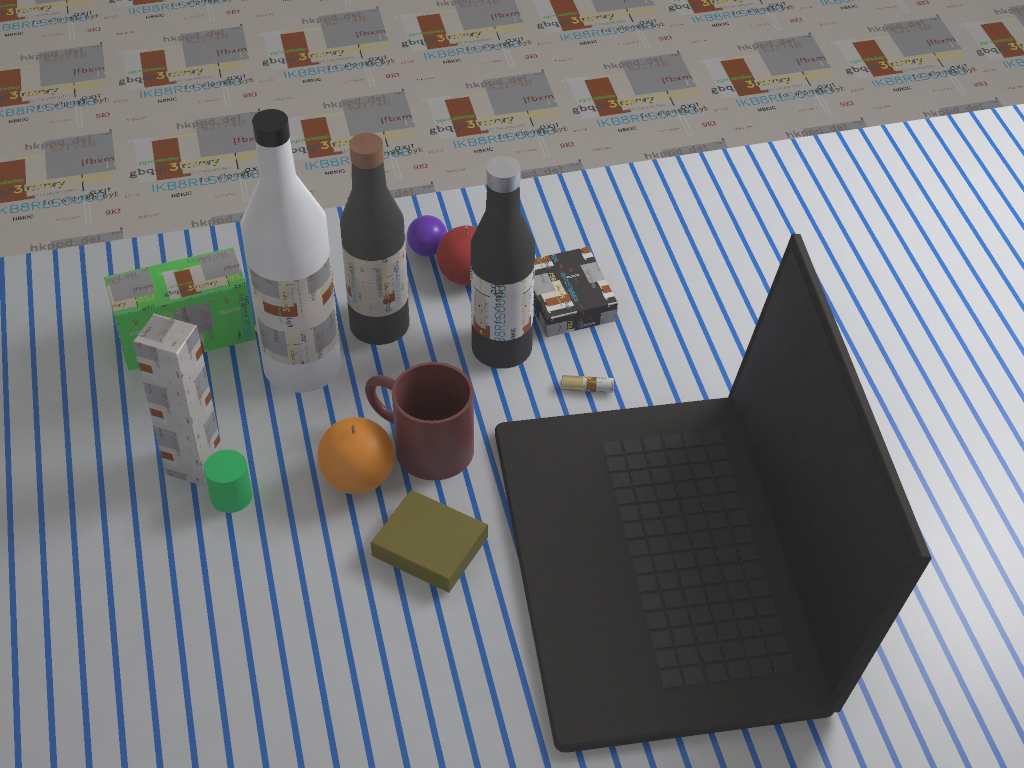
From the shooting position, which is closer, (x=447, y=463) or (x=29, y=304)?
(x=447, y=463)

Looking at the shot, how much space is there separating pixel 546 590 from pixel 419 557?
113mm

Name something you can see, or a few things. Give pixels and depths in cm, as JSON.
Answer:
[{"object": "laptop", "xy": [714, 542], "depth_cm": 137.3}]

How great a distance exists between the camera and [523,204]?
5.529 ft

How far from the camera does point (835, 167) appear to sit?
68.18 inches

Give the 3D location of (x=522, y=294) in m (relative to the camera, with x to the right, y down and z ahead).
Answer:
(0.010, -0.084, 1.458)

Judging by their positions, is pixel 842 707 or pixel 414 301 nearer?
pixel 842 707

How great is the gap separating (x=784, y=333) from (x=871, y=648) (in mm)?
295

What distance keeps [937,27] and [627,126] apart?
695 millimetres

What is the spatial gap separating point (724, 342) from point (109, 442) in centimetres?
60.3

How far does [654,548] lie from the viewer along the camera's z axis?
1.368 m

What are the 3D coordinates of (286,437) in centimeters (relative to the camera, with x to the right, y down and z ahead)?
(-21.2, 5.0, 146.5)

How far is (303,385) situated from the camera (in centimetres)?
149.5

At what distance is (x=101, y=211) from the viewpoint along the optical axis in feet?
8.752

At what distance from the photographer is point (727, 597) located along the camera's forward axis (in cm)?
133.6

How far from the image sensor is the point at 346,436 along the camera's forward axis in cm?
138.3

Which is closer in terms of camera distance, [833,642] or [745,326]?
[833,642]

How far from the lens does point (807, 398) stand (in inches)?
51.45
